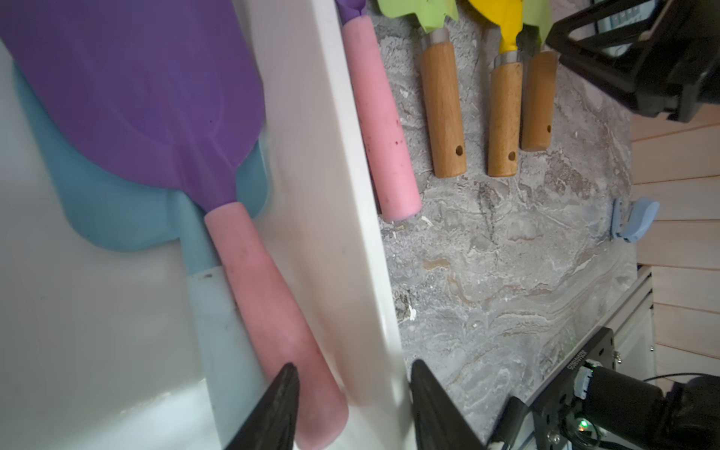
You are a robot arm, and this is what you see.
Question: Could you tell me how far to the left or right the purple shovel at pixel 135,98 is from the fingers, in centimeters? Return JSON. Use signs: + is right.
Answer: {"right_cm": -8.1}

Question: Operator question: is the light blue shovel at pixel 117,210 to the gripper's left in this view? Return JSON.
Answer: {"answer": true}

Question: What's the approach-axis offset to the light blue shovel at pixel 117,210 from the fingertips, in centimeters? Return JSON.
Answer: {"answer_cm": 2.5}

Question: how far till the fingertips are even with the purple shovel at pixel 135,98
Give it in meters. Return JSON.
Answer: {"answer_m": 0.042}

